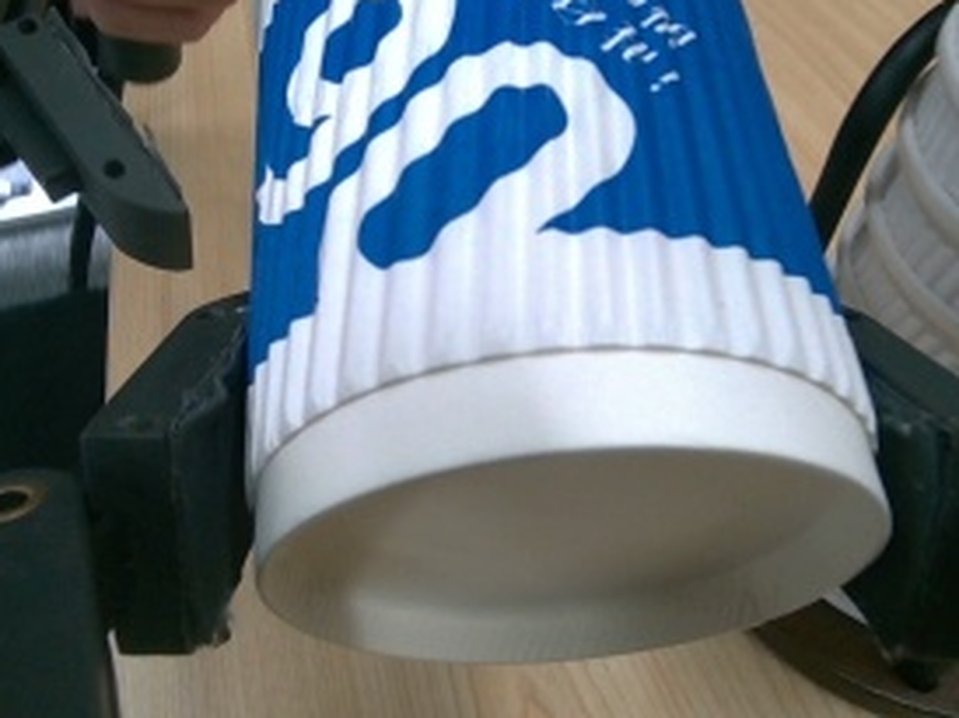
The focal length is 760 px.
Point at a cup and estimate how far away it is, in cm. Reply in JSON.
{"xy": [537, 281], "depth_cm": 5.9}
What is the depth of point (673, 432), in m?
0.054
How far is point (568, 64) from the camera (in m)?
0.068
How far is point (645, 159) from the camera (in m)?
0.064
